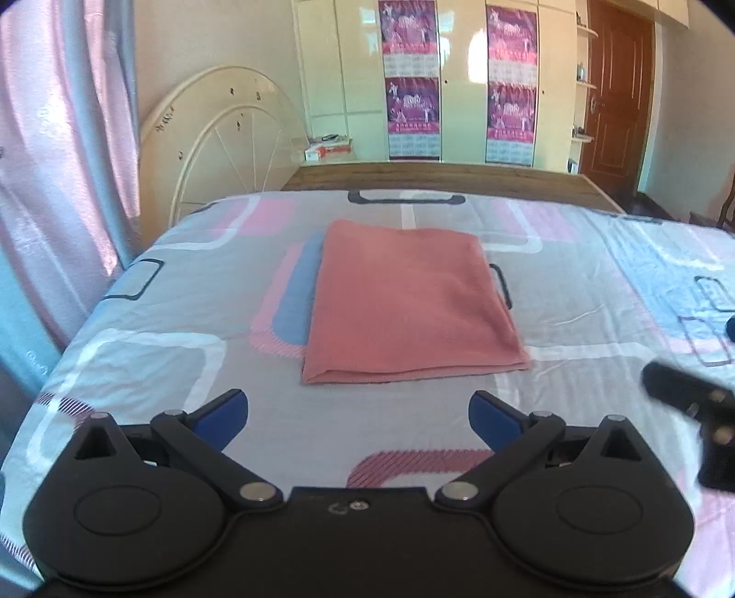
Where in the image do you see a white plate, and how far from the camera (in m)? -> I can't see the white plate here.
In this picture, how far from the camera is the salmon-pink cloth in m? Use a full sentence. -> In this image, the depth of the salmon-pink cloth is roughly 0.419 m.
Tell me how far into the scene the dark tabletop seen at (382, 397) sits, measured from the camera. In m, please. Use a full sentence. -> This image doesn't seem to have a dark tabletop in it.
the depth at pixel (614, 242) in m? Tell me briefly. -> Pixel (614, 242) sits 0.572 m from the camera.
